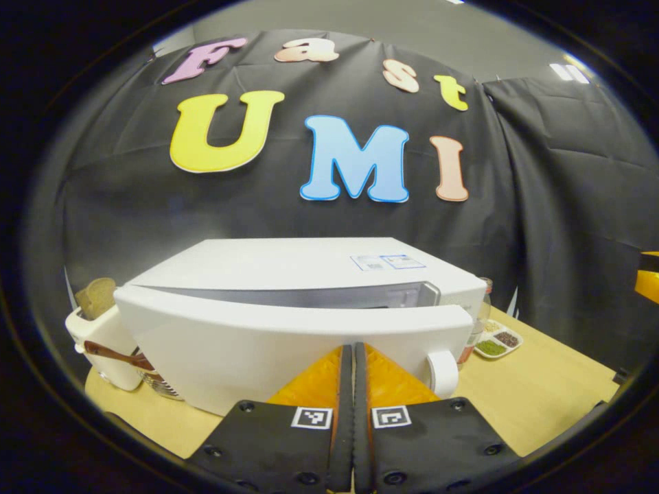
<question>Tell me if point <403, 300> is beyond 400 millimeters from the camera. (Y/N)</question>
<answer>N</answer>
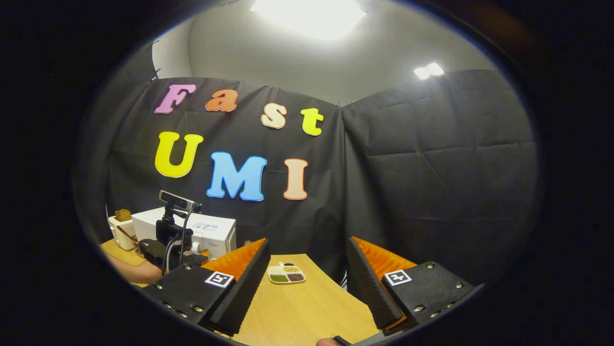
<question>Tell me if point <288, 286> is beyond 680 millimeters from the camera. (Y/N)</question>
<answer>N</answer>
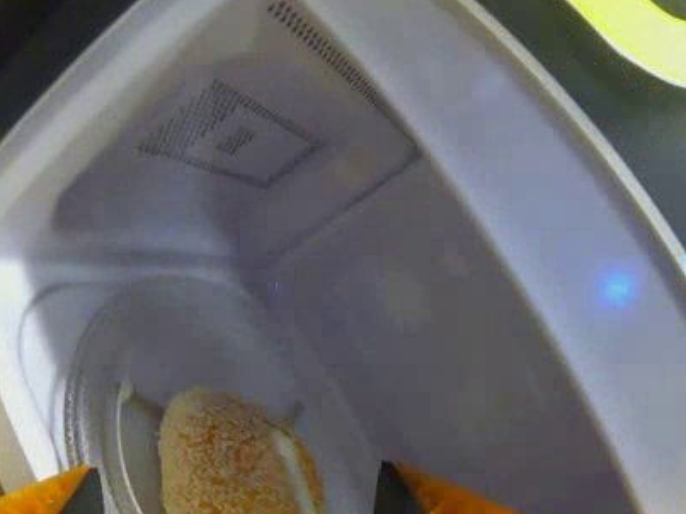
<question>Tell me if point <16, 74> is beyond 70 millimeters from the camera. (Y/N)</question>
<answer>Y</answer>
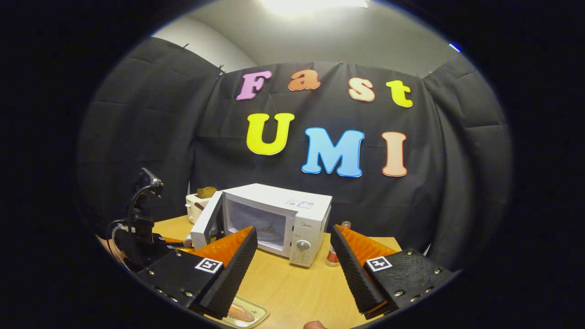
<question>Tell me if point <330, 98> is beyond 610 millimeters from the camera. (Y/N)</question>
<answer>Y</answer>
